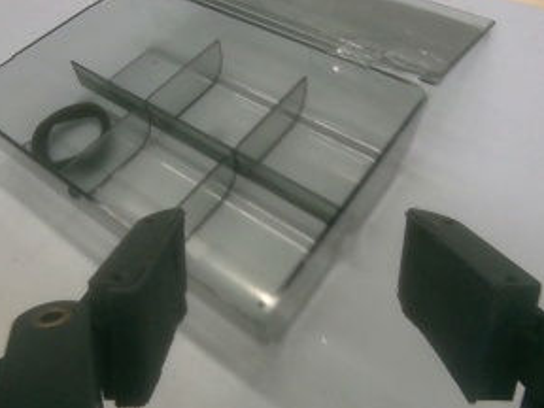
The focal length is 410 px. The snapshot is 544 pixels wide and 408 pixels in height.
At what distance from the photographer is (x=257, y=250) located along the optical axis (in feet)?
0.606

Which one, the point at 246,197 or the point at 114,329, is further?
the point at 246,197

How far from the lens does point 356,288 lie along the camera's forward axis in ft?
0.579

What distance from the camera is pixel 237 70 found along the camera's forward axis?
0.243 meters

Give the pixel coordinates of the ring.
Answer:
(67, 138)

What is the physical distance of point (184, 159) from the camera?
8.37 inches

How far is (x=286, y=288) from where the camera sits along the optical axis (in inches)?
6.75

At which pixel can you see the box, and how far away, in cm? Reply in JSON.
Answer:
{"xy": [189, 172], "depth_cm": 20.9}

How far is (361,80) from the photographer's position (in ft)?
0.635

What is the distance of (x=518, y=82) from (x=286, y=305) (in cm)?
19.0

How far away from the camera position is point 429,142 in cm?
21.9

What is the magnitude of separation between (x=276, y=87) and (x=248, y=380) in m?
0.156

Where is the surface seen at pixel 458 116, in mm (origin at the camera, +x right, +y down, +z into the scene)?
(102, -48, 229)

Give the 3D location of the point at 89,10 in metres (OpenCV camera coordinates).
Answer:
(-0.100, -0.106, 0.221)

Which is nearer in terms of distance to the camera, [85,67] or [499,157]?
[499,157]

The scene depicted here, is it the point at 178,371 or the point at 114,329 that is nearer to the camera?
the point at 114,329

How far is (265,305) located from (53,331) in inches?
4.60

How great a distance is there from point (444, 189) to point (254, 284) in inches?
4.09

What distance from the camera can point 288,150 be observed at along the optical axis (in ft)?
0.711
